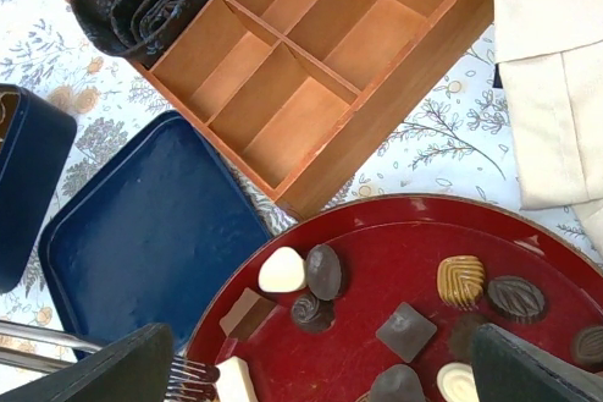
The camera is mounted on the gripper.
> If the camera image were mistakenly flipped horizontally, would the blue lid at (158, 229) appear to the right or left of the gripper?
[1] left [2] right
2
> Stitching this image onto the left end of a panorama, would the round red plate at (392, 235) sit nearer the stitch line than the far edge?
[1] yes [2] no
1
> If the robot turns its camera a little to the right, does the round red plate at (392, 235) move toward the middle of the view?
[1] no [2] yes
2
